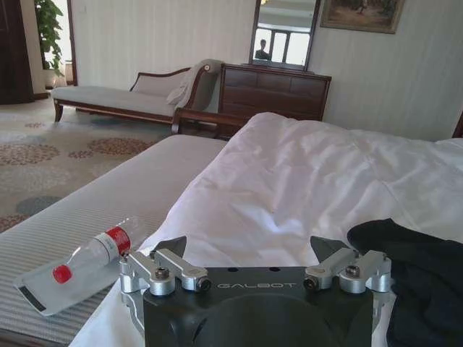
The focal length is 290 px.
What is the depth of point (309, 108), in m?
3.039
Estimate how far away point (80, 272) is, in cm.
55.4
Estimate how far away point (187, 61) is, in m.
3.551
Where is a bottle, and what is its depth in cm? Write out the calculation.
Position in the image: (127, 235)
Endpoints: (54, 277), (144, 225)
Apparent size = √((144 - 54)² + (277 - 225)²) = 104 px
True size ≈ 21.0 cm
Distance = focal length · true size / apparent size = 290 · 21.0 / 104 = 58.6 cm
